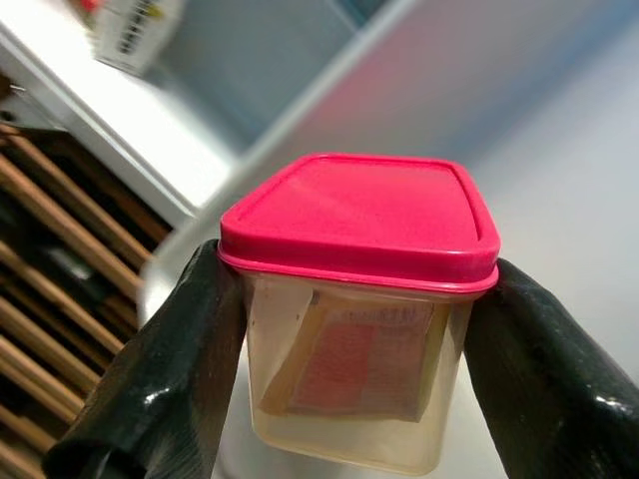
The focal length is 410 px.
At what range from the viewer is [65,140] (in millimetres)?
341

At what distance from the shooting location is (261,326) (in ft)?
0.306

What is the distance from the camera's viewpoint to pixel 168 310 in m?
0.069

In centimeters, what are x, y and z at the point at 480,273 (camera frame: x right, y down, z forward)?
(3.0, 0.7, 7.6)

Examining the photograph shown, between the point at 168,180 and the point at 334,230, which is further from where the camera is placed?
the point at 168,180

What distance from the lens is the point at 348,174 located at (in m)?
0.132

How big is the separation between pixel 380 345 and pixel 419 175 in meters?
0.062

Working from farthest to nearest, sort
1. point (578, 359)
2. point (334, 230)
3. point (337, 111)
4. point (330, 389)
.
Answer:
point (337, 111)
point (330, 389)
point (334, 230)
point (578, 359)

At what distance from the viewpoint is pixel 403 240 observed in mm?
78

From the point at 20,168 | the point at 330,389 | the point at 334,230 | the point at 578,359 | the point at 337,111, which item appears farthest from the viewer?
the point at 20,168

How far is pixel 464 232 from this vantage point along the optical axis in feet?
0.276

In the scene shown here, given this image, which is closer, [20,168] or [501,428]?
[501,428]

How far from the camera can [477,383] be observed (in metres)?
0.087

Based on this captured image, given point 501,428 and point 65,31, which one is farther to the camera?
point 65,31

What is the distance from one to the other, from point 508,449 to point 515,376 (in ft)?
0.046

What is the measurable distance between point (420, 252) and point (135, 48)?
0.407 meters

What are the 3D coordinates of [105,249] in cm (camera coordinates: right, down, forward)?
(-16.9, 1.2, 31.7)

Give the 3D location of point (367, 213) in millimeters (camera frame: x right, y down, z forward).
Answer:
(11, -5, 97)

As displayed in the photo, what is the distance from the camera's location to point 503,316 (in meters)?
0.074

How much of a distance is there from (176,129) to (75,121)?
0.089 metres

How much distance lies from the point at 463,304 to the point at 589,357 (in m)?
0.023

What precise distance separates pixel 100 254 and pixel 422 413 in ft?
0.936

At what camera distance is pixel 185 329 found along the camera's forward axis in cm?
6.4
